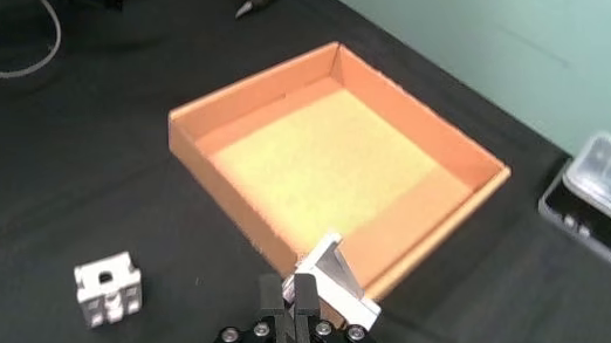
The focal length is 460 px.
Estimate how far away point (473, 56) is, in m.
0.791
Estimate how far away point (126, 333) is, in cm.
28.2
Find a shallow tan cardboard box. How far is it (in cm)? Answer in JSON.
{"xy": [314, 146], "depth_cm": 41.5}
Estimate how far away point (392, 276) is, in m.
0.289
